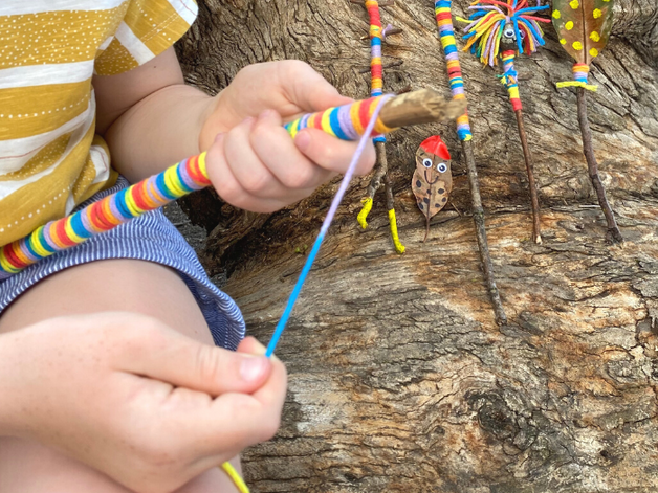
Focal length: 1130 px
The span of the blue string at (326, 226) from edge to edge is 0.3 centimetres.
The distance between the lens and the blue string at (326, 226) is 55.3 centimetres.
